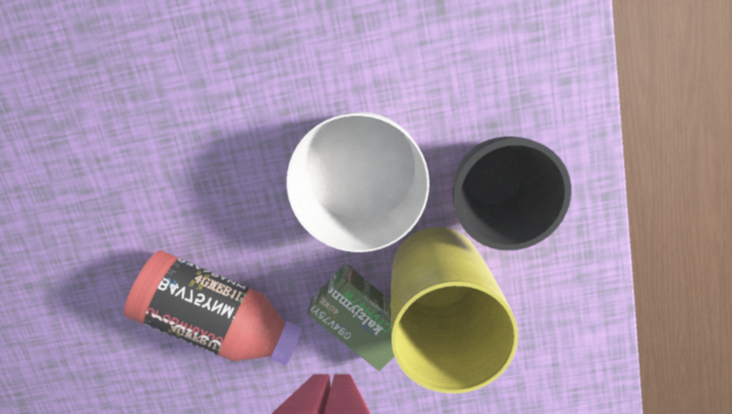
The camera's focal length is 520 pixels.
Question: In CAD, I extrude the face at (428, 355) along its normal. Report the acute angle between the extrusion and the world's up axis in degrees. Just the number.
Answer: 89

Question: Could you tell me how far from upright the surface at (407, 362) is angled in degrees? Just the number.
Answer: 1

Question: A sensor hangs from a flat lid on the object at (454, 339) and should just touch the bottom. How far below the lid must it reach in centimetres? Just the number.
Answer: 10.2

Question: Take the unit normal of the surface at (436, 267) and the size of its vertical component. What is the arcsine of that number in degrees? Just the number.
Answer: 0

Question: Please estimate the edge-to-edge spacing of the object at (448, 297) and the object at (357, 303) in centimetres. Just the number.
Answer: 0.8

